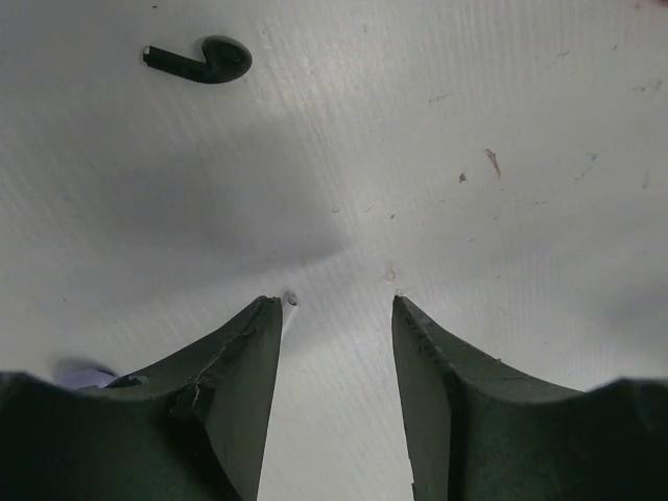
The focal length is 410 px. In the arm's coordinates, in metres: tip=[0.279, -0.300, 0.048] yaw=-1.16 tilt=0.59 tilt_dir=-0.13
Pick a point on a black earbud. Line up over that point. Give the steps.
Black earbud: at (228, 60)
Where the gripper would land: (312, 271)
Gap right in the image ≈ -0.029 m
Gap up in the image ≈ 0.081 m
Image right, in the arm's axes = (cos(yaw), sin(yaw)) = (cos(-1.16), sin(-1.16)) = (0.399, -0.917)
Image up, in the arm's axes = (-sin(yaw), cos(yaw)) = (0.917, 0.399)
Move = gap right · image right + gap up · image up = -0.029 · (0.399, -0.917) + 0.081 · (0.917, 0.399) = (0.063, 0.059) m
Goal = tip + move = (0.279, -0.300) + (0.063, 0.059) = (0.342, -0.241) m
Distance to move = √(0.063² + 0.059²) = 0.086 m
Lined up to begin with (within 0.02 m)? 0.086 ≥ 0.02, so no
